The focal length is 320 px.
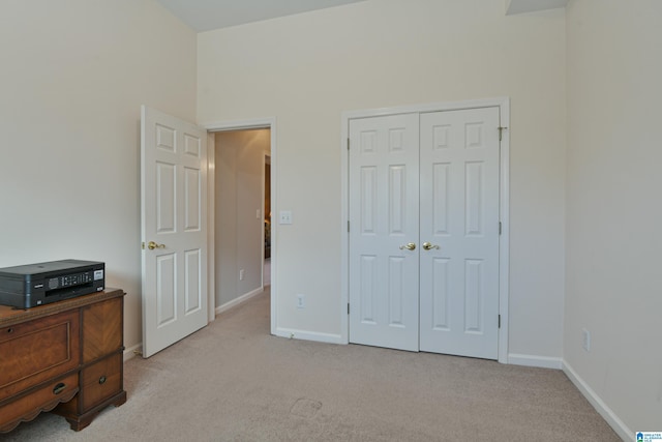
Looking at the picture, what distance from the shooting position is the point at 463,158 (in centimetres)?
251

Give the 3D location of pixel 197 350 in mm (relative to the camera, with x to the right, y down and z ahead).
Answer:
(-1128, 1089, 2658)

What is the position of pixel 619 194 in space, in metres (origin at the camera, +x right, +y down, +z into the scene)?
(1.54, -0.14, 1.69)

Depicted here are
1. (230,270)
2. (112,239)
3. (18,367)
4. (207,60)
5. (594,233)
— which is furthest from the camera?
(230,270)

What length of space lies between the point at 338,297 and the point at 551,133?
7.00 feet

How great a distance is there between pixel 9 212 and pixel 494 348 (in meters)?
3.37

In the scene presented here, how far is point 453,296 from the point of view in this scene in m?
2.57

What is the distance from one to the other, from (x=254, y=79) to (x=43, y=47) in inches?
60.6

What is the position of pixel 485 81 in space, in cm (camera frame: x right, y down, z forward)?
(121, -110, 248)

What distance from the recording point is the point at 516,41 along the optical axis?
2.41 metres

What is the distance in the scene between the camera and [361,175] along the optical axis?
276 cm

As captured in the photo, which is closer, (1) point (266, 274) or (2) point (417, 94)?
(2) point (417, 94)

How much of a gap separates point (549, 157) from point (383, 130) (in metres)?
1.27

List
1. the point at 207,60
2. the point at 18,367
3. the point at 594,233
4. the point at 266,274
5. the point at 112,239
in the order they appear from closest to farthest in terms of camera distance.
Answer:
the point at 18,367
the point at 594,233
the point at 112,239
the point at 207,60
the point at 266,274

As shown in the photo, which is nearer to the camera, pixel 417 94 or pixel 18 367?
pixel 18 367

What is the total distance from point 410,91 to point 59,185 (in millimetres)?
2638

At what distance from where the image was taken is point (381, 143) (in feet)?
8.87

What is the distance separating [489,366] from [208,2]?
149 inches

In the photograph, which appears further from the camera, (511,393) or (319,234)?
(319,234)

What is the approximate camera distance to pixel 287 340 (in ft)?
9.52

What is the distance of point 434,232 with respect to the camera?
2.59 m

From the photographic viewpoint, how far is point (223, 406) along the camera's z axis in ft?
6.22

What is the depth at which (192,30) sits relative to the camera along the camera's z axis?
316 centimetres
